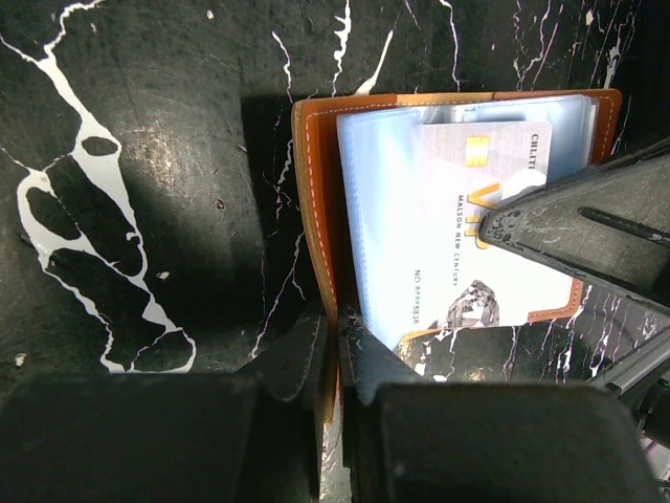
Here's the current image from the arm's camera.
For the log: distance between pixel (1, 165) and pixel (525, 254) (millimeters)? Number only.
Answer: 164
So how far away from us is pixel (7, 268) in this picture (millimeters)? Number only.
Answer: 95
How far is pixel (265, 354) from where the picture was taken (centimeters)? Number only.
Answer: 9.3
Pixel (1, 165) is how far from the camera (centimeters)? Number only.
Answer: 8.9
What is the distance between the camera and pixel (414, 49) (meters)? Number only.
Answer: 0.144
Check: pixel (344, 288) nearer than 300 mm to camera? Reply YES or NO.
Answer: YES
